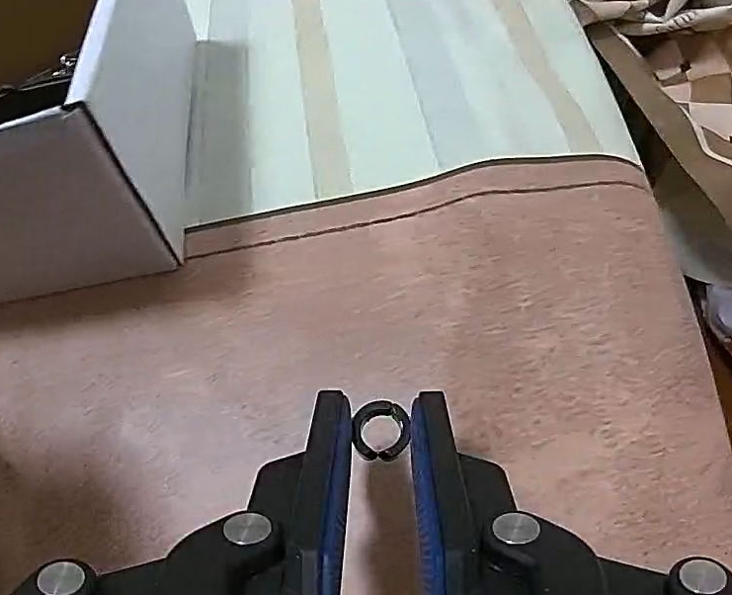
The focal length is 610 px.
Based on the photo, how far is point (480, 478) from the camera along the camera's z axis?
92 millimetres

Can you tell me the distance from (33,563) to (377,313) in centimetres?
12.0

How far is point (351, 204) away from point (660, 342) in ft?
0.324

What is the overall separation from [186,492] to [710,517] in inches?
5.19

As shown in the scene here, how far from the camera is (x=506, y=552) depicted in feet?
0.236

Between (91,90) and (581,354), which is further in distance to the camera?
(581,354)

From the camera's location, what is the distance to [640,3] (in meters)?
0.521

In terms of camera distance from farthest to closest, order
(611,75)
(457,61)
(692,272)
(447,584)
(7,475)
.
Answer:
1. (692,272)
2. (611,75)
3. (457,61)
4. (7,475)
5. (447,584)

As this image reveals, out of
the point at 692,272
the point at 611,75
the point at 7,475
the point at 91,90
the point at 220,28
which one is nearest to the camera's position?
the point at 91,90

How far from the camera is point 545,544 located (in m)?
0.072

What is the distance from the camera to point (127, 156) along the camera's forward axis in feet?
0.466

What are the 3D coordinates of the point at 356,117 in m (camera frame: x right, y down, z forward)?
(-0.003, -0.061, 0.200)

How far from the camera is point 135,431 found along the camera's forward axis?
15.5 centimetres

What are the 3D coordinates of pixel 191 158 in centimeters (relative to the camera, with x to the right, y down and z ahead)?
(-6.0, -4.7, 20.0)

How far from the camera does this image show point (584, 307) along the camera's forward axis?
158 mm

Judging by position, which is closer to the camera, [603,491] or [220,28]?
[603,491]

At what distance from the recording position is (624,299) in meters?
0.159

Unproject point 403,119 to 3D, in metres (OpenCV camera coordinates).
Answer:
(0.012, -0.059, 0.197)

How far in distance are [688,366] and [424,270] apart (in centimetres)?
7.9

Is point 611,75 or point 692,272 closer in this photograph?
point 611,75

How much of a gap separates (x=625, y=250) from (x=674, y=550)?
0.086 m

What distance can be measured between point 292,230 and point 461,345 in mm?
61

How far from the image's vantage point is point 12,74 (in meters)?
0.224
